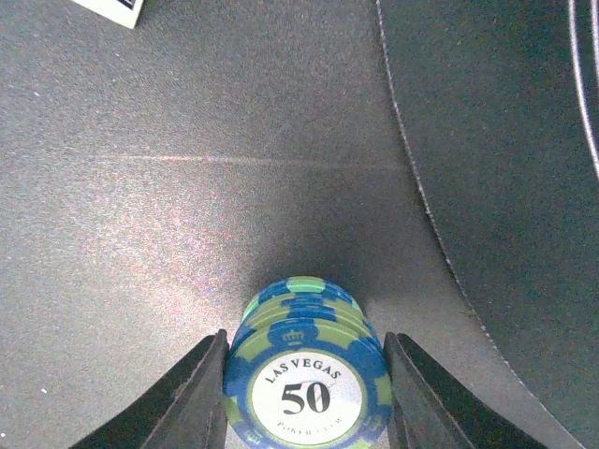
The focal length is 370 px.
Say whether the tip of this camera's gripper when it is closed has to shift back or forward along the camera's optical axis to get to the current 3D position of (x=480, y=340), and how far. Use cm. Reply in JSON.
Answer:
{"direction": "forward", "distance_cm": 1.9}

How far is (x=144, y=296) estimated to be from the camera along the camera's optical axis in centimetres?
11.5

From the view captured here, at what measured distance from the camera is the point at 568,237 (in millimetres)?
103

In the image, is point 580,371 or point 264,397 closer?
point 264,397

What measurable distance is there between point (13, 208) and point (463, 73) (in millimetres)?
133

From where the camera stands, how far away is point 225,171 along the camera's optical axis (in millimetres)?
104

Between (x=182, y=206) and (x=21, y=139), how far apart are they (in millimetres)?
50

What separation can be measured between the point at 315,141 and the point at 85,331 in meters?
0.096

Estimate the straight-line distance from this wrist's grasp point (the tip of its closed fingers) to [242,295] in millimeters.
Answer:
29

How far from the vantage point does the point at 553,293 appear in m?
0.108

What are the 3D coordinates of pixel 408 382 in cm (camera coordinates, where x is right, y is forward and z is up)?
(2.3, 7.5, -3.2)

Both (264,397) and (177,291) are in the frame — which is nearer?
(264,397)

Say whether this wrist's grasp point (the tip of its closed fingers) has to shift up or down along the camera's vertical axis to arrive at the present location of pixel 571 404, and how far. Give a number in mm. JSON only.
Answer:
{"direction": "down", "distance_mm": 25}

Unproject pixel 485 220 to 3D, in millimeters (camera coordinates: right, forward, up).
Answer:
(53, 103, 2)

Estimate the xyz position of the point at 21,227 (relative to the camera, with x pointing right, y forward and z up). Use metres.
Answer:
(-0.083, 0.110, -0.001)

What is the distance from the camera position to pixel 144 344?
0.120m

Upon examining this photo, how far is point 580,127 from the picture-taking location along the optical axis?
0.312ft

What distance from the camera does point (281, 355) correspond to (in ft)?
0.272

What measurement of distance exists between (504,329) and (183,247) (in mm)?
101

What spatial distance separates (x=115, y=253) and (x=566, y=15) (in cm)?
13.7

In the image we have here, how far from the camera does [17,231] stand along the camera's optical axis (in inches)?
4.36

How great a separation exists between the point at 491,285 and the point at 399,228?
0.033 meters

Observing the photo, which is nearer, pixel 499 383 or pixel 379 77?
pixel 379 77

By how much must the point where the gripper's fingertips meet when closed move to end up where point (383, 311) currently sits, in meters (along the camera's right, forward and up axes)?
(0.024, 0.018, 0.007)

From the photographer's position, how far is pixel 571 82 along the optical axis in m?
0.092
